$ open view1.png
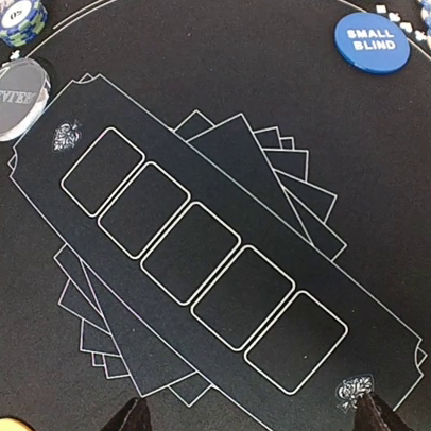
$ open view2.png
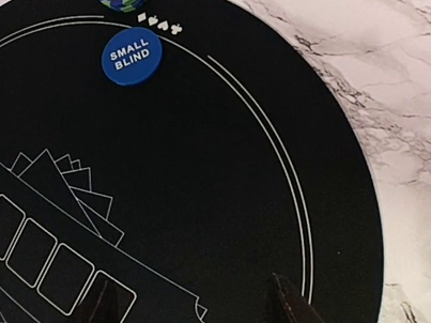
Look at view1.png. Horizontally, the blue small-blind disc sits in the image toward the right.
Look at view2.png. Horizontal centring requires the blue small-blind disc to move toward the right.
